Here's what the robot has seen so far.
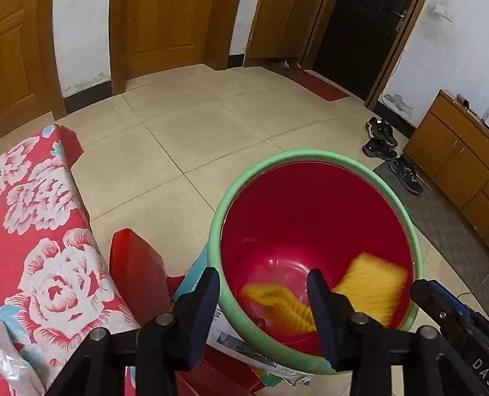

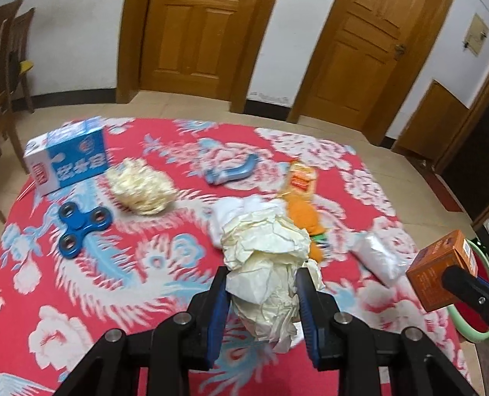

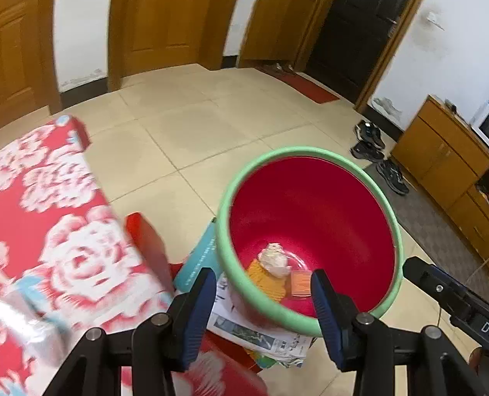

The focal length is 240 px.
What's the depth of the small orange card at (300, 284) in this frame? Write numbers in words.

four hundred eighteen millimetres

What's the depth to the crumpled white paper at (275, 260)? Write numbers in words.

four hundred thirty-two millimetres

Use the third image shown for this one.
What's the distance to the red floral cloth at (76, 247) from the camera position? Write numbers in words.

one hundred sixty-two millimetres

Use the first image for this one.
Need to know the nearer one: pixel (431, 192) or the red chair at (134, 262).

the red chair at (134, 262)

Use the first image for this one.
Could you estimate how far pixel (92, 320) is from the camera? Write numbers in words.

one hundred twenty-one millimetres

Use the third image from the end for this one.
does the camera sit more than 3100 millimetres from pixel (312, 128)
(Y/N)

N

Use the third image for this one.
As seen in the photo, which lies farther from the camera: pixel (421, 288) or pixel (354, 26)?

pixel (354, 26)

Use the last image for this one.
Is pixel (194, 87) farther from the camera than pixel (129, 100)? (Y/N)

Y

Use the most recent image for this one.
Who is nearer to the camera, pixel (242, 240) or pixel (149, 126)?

pixel (242, 240)

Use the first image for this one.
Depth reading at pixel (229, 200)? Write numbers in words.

two hundred thirty-nine millimetres

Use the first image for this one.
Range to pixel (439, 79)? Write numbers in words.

one thousand two hundred twenty-seven millimetres

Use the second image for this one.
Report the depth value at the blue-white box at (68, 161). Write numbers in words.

two hundred twenty-five millimetres

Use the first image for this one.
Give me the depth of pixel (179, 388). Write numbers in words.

one hundred five millimetres

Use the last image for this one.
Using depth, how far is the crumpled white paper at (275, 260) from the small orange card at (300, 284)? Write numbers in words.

sixty-six millimetres

